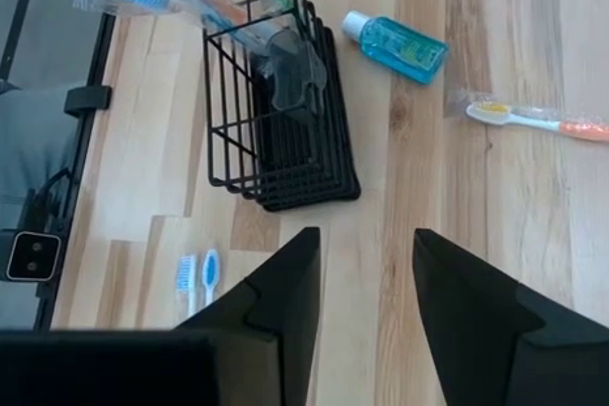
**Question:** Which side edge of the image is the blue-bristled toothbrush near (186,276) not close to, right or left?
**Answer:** right

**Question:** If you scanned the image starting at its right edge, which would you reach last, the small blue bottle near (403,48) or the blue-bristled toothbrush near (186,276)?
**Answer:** the blue-bristled toothbrush

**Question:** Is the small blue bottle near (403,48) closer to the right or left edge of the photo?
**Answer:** right

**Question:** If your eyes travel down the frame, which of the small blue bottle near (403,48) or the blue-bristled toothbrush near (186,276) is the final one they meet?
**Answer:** the blue-bristled toothbrush

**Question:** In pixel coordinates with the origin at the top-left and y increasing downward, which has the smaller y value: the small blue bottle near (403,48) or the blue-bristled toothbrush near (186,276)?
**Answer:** the small blue bottle

